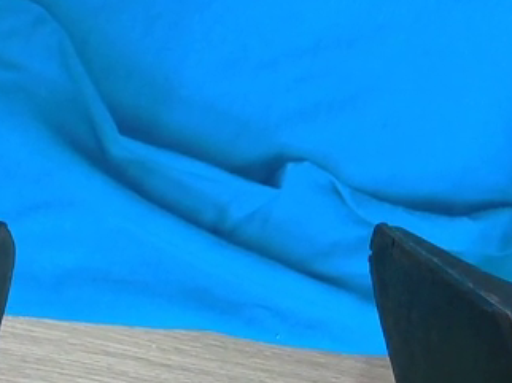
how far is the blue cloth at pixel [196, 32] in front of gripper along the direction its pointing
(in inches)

5.3 inches

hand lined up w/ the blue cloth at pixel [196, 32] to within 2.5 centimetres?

no

